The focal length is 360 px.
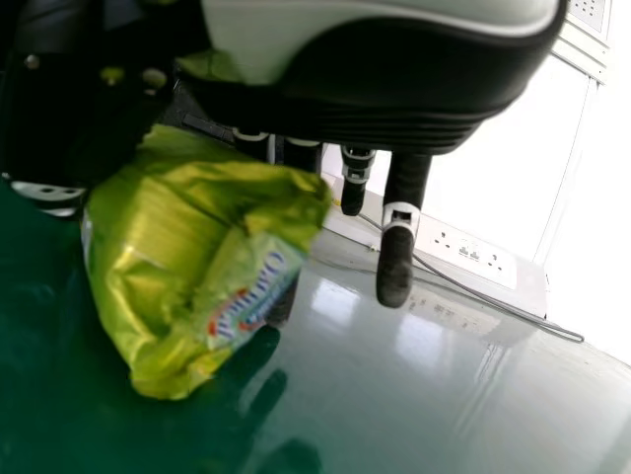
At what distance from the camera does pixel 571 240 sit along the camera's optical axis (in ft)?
2.372

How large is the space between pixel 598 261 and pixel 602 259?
0.039 feet

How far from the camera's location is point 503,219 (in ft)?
2.464

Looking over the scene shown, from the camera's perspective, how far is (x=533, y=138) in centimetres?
71.8

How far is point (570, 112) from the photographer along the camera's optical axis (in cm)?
69.1

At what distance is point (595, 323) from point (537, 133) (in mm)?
494

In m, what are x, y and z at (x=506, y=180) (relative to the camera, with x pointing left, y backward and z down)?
(-0.393, -0.739, -0.073)

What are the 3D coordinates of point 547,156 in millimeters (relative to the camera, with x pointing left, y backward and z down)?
(-494, -717, -128)

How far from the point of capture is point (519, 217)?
745 millimetres

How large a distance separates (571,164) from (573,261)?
0.226m

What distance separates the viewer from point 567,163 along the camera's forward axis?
70.8 centimetres

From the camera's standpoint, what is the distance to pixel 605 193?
0.692 meters

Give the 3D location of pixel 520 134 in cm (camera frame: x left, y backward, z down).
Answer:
(-42.5, -72.2, -17.4)

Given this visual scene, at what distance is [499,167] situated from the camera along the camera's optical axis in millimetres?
739

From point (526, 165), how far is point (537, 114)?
4.74 inches

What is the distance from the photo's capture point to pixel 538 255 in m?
0.745

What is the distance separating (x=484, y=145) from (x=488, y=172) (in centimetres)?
5.9
